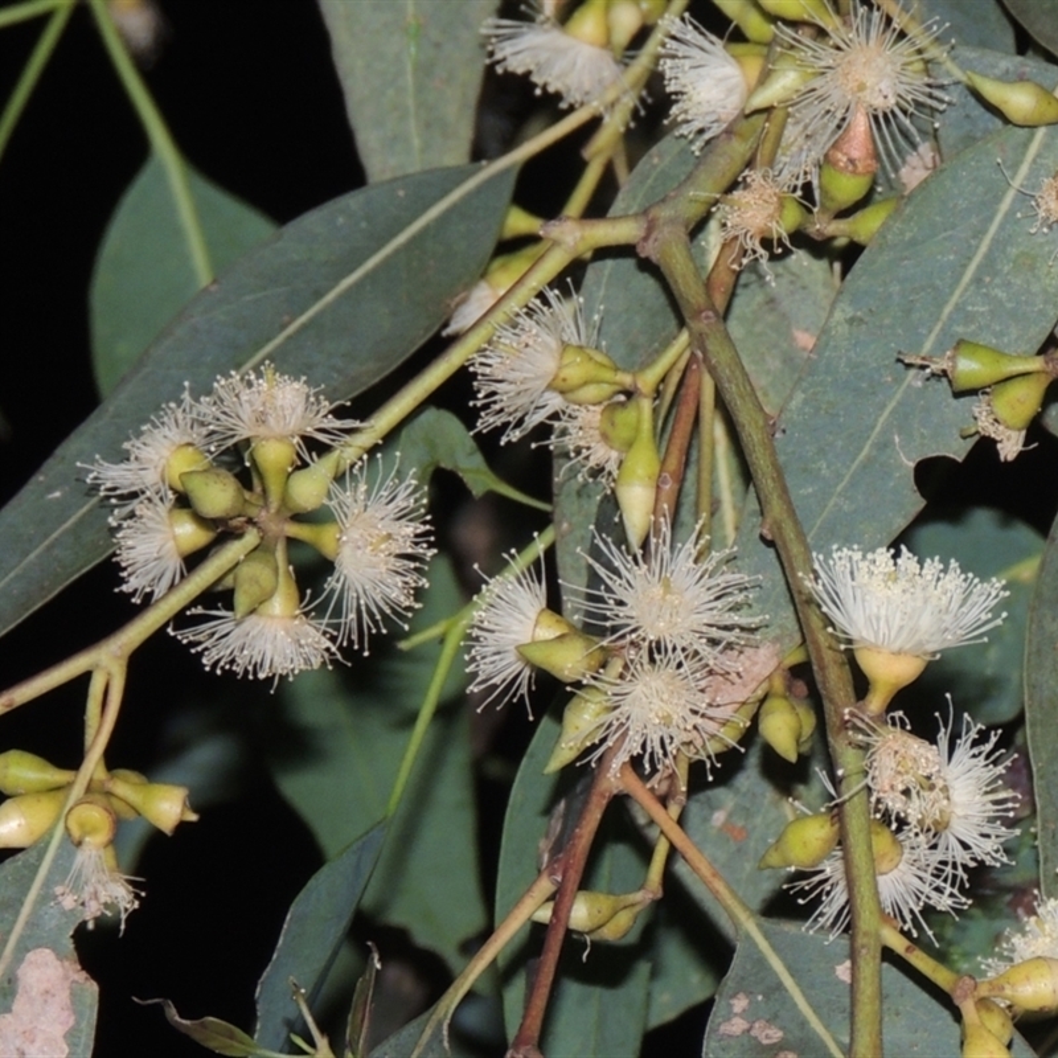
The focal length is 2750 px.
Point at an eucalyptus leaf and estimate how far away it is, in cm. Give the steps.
Pixel: (158, 262)
Endpoints: (91, 357), (213, 183)
Size in the image = sqrt((213 - 91)^2 + (357 - 183)^2) = 213 px
Real size ≈ 2.9 cm
Depth = focal length * real size / size in the image = 2750 * 2.9 / 213 = 37.4 cm
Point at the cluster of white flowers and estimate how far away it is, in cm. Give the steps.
Pixel: (217, 504)
Endpoints: (132, 438), (405, 615)
Size in the image = sqrt((405 - 132)^2 + (615 - 438)^2) = 325 px
Real size ≈ 3.4 cm
Depth = focal length * real size / size in the image = 2750 * 3.4 / 325 = 28.8 cm
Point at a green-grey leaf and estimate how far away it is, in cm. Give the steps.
Pixel: (366, 774)
Endpoints: (363, 663), (454, 968)
Size in the image = sqrt((454 - 363)^2 + (968 - 663)^2) = 318 px
Real size ≈ 4.0 cm
Depth = focal length * real size / size in the image = 2750 * 4.0 / 318 = 34.6 cm
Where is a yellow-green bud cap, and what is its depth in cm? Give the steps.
Pixel: (639, 478)
Endpoints: (632, 546), (647, 397)
Size in the image = sqrt((647 - 632)^2 + (546 - 397)^2) = 150 px
Real size ≈ 1.5 cm
Depth = focal length * real size / size in the image = 2750 * 1.5 / 150 = 27.5 cm
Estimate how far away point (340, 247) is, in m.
0.312
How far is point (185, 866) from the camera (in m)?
0.461
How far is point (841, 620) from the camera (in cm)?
25.7
